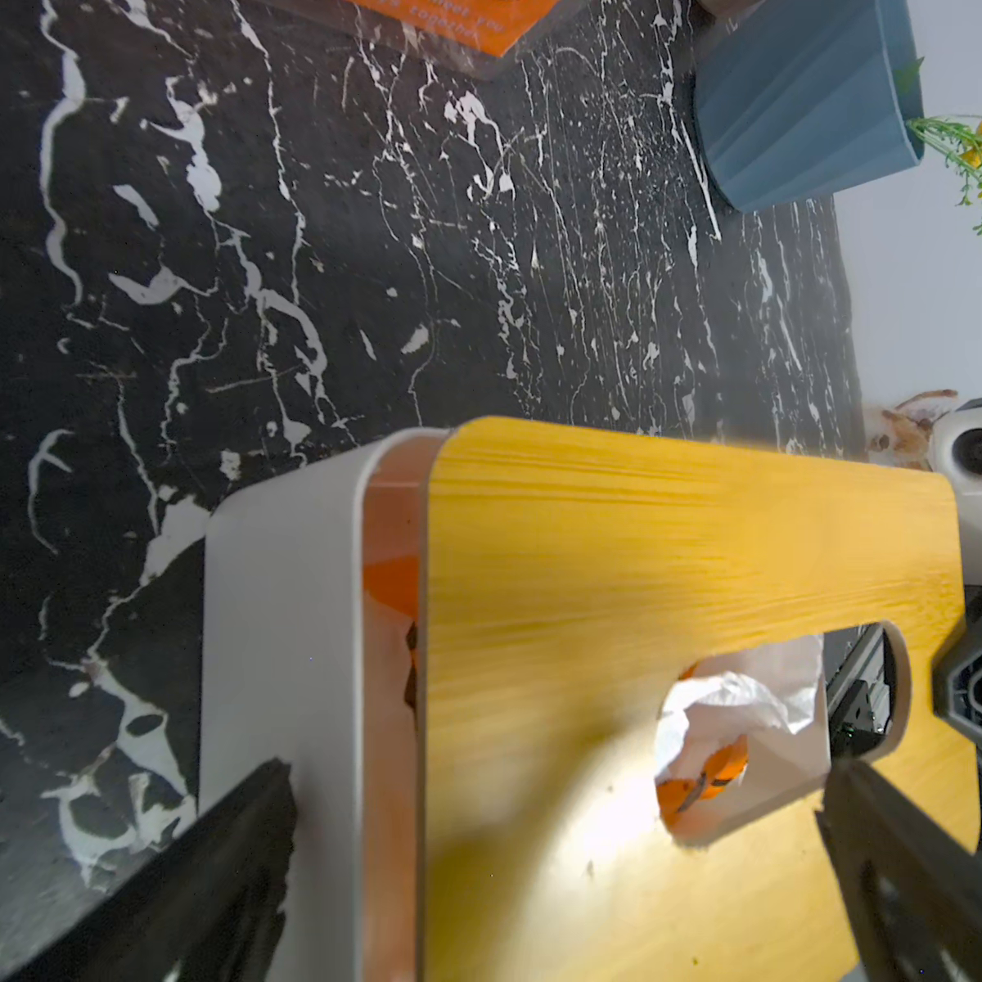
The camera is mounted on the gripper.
how much to move the arm left or right and up or down so it lines up with the blue pot @ 800,107
That's 144 mm right and 128 mm up.
find the forward offset of the blue pot @ 800,107 from the fingertips along the gripper's pointing direction
335 mm forward.
